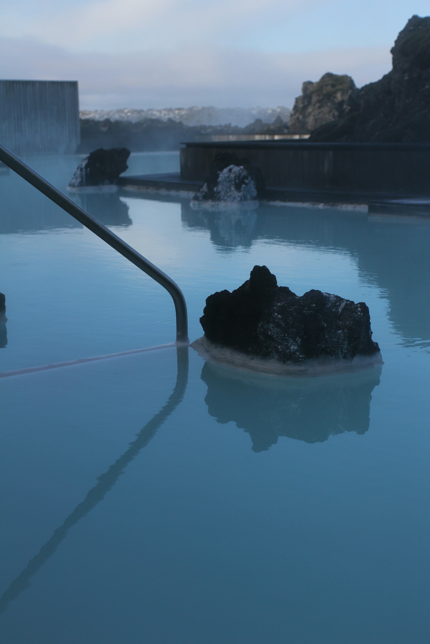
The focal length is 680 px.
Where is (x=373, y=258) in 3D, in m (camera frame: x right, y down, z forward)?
(1.39, -0.56, 6.02)

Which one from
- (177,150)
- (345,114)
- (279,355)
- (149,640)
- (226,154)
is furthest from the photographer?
(177,150)

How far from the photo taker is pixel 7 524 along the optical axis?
5.99 feet

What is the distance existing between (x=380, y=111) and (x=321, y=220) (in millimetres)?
4462

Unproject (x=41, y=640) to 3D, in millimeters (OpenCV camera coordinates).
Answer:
(-353, 651, 1395)

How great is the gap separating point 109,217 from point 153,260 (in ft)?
11.9

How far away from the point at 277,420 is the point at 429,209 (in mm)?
6215

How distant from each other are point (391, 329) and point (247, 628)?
2555mm

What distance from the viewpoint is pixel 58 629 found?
143 centimetres

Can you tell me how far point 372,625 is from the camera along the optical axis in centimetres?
145

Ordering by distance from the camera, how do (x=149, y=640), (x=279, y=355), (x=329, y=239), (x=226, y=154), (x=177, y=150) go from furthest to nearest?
(x=177, y=150) → (x=226, y=154) → (x=329, y=239) → (x=279, y=355) → (x=149, y=640)

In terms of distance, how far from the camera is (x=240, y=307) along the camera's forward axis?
10.1 feet

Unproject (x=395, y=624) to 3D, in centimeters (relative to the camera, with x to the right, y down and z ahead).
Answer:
(38, 64, 145)

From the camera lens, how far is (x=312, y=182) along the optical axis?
433 inches

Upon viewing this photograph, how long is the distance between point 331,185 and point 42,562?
32.0 ft

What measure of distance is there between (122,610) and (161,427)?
3.39 ft

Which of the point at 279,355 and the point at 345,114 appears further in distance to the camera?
the point at 345,114

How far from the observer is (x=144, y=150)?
3216 cm

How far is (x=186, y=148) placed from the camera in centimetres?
1330

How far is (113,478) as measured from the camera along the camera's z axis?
82.6 inches

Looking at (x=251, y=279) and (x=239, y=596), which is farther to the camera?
(x=251, y=279)

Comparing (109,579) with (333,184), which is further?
(333,184)

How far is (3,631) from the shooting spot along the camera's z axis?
142 centimetres
